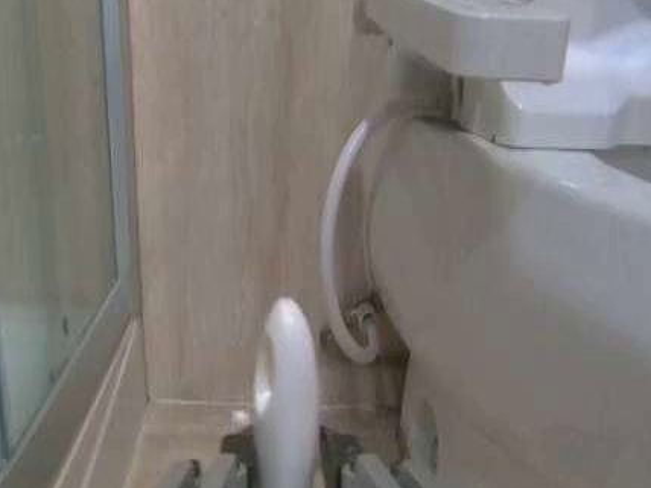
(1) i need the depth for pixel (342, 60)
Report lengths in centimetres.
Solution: 68.3 centimetres.
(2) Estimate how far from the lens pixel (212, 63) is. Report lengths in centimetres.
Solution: 65.3 centimetres.
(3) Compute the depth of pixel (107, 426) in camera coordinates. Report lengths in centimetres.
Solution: 54.8 centimetres.
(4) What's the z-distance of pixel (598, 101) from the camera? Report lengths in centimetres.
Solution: 39.3 centimetres.
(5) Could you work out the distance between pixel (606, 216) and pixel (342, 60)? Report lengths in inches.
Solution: 17.2 inches.
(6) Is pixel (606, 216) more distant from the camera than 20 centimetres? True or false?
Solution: True.
